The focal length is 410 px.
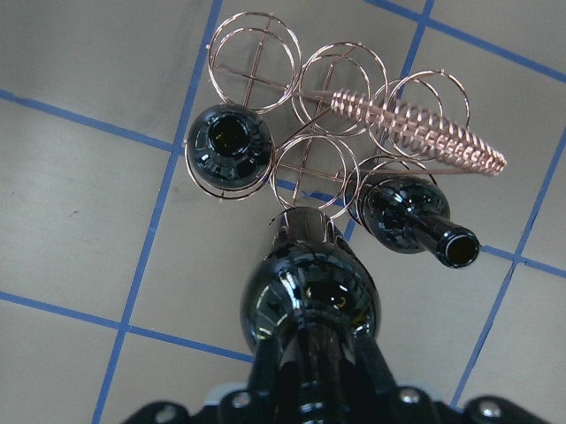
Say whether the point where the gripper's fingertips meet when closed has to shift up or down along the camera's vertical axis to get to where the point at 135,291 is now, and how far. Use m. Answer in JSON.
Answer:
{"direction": "down", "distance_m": 0.044}

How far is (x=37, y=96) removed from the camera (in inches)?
18.38

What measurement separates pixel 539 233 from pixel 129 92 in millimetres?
562

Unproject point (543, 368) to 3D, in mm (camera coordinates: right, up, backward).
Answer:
(376, -236, -599)

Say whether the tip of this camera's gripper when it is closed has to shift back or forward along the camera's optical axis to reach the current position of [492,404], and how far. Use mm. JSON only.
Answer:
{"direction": "back", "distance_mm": 56}

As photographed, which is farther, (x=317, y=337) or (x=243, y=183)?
(x=243, y=183)

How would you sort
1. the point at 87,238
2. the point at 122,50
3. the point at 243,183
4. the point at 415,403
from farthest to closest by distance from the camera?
the point at 87,238 → the point at 122,50 → the point at 243,183 → the point at 415,403

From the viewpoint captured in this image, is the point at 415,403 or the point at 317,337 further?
the point at 317,337

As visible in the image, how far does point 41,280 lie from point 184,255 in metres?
0.179

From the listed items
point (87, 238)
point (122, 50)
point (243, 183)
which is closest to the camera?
point (243, 183)

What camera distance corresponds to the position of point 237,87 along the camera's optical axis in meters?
0.485

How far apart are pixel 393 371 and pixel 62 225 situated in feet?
1.572

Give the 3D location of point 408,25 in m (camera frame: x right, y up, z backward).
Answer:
(0.144, 0.222, -0.490)

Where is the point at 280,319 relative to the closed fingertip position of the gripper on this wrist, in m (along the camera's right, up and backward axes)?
(-0.014, 0.012, -0.018)

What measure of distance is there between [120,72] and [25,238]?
0.232 meters

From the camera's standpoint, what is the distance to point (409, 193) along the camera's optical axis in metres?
0.359

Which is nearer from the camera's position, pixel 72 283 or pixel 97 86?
pixel 97 86

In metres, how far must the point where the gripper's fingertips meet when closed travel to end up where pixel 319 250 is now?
0.055

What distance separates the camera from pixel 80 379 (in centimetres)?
53.4

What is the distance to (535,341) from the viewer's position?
589mm

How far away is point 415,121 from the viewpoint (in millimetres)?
194

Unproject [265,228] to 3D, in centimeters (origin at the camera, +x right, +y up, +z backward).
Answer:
(-2.9, -2.4, -51.9)

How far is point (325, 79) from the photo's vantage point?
49.2 cm

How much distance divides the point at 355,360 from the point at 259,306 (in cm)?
5.7

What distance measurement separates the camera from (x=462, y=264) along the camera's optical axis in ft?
0.925

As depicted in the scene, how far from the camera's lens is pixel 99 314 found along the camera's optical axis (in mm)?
521

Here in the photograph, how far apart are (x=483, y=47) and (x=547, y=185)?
20.5cm
